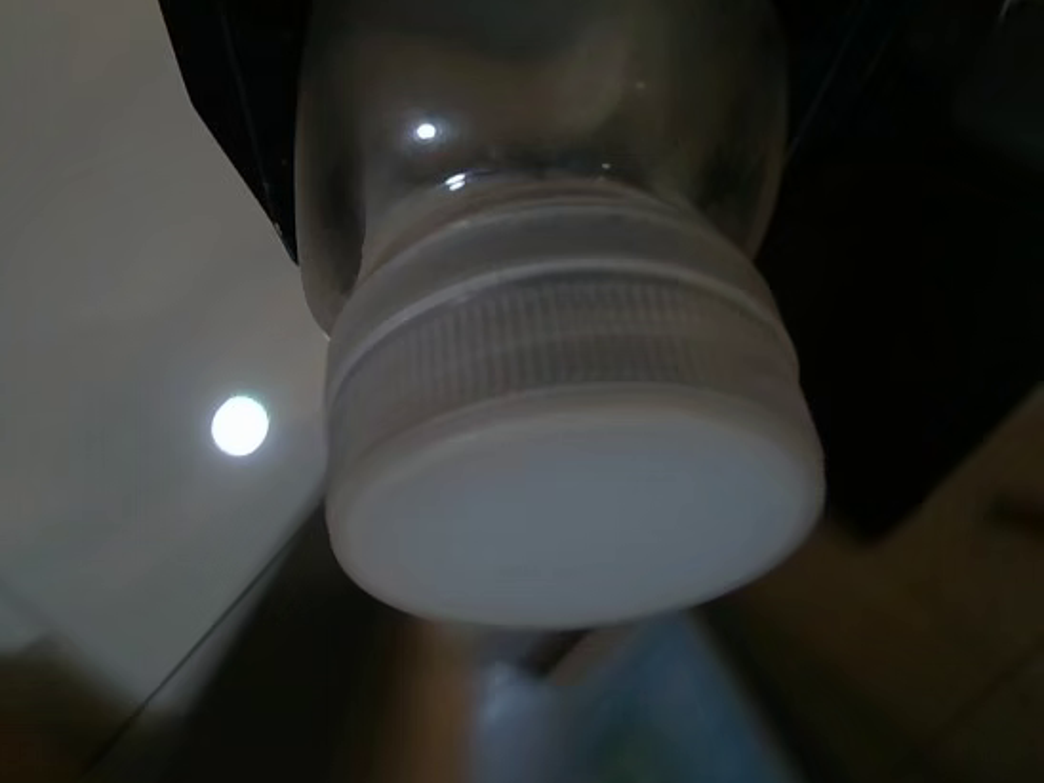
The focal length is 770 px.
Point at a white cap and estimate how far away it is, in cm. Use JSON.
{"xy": [572, 437], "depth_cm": 5.7}
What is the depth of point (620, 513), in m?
0.064
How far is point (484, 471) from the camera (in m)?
0.059
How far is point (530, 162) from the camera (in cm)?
6.5
